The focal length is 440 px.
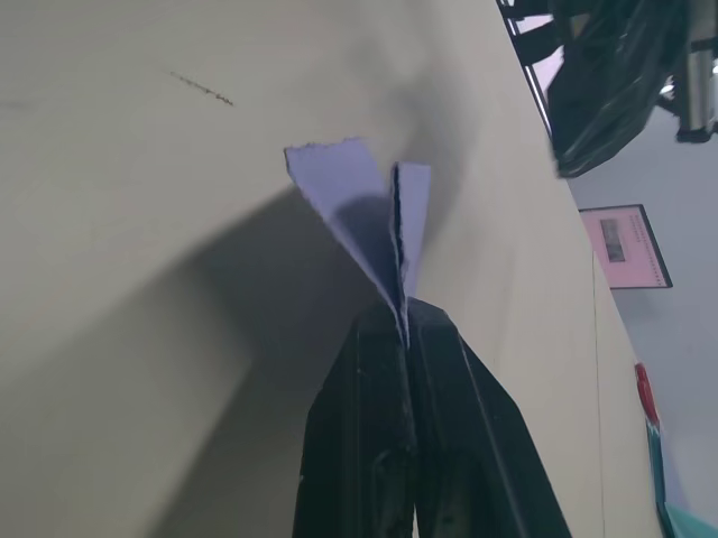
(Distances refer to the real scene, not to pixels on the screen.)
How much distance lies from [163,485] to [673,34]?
0.17 meters

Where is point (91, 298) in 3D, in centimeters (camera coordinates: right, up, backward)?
(-4.2, -0.5, -6.9)

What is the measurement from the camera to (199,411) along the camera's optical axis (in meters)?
0.08

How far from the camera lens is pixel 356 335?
75 mm

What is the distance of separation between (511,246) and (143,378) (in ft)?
0.79

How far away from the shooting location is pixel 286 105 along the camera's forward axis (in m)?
0.12

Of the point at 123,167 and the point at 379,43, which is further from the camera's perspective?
the point at 379,43

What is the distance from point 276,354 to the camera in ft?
0.31

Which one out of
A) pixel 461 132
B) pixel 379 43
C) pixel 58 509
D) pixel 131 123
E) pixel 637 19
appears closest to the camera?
pixel 58 509

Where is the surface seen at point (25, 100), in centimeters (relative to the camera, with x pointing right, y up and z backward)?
(-5.2, 2.6, -6.8)

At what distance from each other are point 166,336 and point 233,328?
0.046 feet

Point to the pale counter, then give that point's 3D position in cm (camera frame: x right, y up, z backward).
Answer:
(134,225), at (-4.0, 0.7, -7.7)

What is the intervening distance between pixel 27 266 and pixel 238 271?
3.7 cm

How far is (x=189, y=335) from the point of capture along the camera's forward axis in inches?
3.16

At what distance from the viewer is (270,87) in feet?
0.38

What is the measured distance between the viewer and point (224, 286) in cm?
8.9

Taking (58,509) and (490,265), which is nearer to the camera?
(58,509)

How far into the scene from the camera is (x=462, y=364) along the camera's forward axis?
2.69 inches
